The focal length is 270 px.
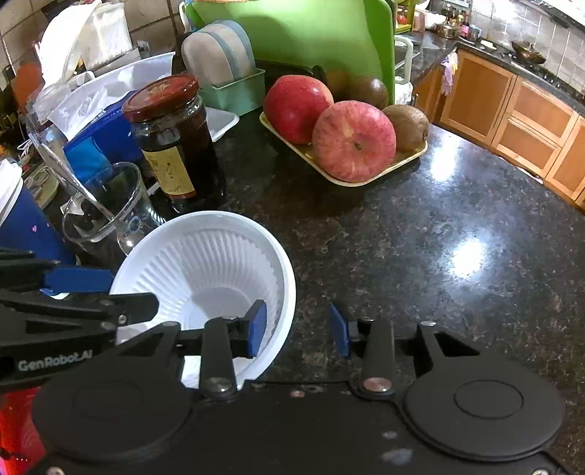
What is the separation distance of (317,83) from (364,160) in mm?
107

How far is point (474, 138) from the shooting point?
185.6cm

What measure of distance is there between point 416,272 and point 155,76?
34.4 centimetres

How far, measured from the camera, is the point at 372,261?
0.732 ft

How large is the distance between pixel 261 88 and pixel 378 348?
389 mm

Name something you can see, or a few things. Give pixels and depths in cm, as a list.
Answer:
- fruit tray [324,175]: 26.5 cm
- green cutting board [292,33]: 33.9 cm

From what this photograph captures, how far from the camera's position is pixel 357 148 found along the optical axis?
0.221 metres

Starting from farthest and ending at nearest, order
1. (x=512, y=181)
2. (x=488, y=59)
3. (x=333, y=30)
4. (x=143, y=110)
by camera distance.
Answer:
1. (x=488, y=59)
2. (x=333, y=30)
3. (x=512, y=181)
4. (x=143, y=110)

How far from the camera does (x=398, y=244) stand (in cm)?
23.1

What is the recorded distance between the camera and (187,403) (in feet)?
0.153

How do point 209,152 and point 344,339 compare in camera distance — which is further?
point 209,152

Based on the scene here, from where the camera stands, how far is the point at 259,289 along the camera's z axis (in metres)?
0.189

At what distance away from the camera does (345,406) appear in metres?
0.050

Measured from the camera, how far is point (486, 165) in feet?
0.954

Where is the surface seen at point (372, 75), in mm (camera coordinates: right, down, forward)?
(110, -248, 344)

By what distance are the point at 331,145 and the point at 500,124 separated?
2.267 meters

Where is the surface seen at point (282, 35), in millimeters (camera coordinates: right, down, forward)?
(-28, -335, 354)

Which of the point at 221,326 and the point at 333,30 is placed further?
the point at 333,30
